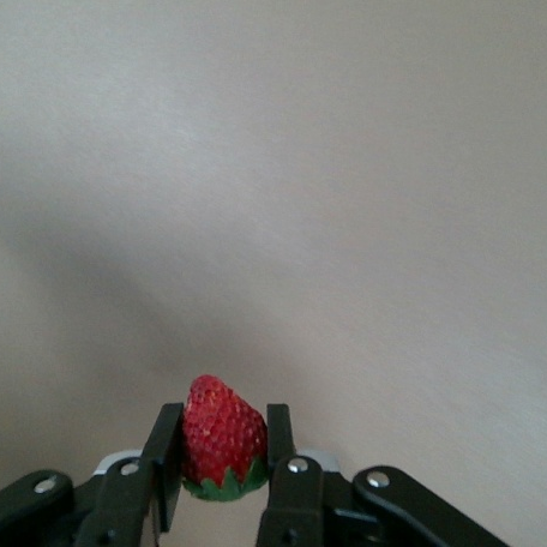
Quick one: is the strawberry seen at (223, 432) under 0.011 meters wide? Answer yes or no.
No
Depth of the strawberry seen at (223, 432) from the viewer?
0.136 meters
